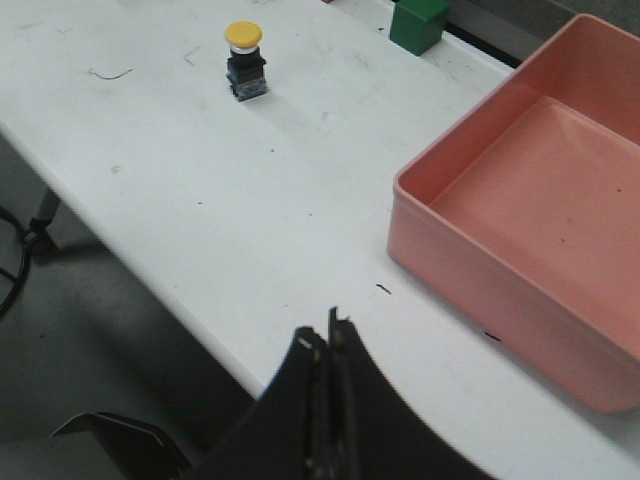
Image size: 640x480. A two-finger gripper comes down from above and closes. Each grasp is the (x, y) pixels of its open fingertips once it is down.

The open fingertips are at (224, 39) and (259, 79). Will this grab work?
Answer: Yes

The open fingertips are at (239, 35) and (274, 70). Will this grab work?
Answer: Yes

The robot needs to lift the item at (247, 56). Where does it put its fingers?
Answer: [[216, 58], [273, 56]]

